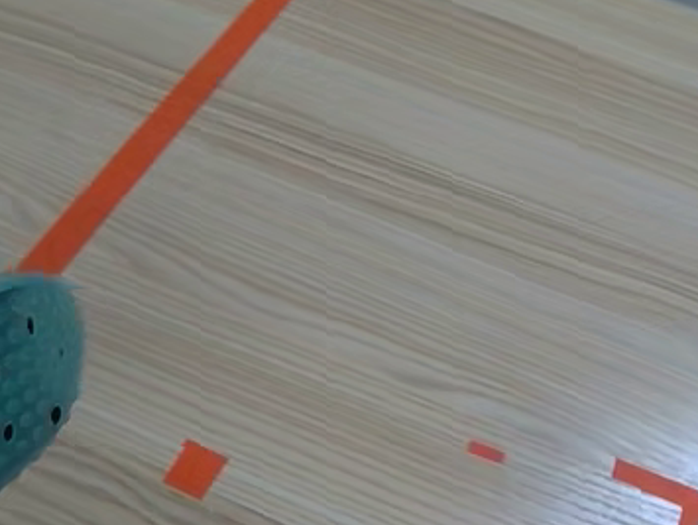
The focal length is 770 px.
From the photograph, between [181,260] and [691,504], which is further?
[181,260]

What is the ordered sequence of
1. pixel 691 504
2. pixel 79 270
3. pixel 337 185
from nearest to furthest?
1. pixel 691 504
2. pixel 79 270
3. pixel 337 185

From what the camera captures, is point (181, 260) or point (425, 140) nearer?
point (181, 260)

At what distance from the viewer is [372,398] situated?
347mm

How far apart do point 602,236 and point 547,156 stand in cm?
5.8

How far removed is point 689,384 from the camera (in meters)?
0.347

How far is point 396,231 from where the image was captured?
39.5cm

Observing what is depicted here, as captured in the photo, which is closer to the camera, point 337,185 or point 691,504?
point 691,504

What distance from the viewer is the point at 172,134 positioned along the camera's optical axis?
42.9cm

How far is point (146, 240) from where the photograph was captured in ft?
1.288

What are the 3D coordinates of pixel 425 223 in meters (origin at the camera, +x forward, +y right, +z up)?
(0.397, 0.040, 0.020)

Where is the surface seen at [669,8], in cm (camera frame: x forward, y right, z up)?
(48.5, 21.0, 16.8)

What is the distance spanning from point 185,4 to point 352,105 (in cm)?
12.7

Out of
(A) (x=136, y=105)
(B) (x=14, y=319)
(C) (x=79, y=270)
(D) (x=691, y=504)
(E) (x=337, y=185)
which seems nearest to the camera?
(B) (x=14, y=319)

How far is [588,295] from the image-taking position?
0.373 m

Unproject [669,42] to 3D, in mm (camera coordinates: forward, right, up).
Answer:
(468, 203, 141)

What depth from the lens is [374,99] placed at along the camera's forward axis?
44.3 cm

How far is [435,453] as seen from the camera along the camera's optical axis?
1.089 ft

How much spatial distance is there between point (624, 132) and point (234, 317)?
0.790 ft

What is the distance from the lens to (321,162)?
418mm

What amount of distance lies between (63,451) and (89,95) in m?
0.202

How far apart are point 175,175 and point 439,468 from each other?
0.203 m

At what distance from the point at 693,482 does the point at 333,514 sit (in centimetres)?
15.9
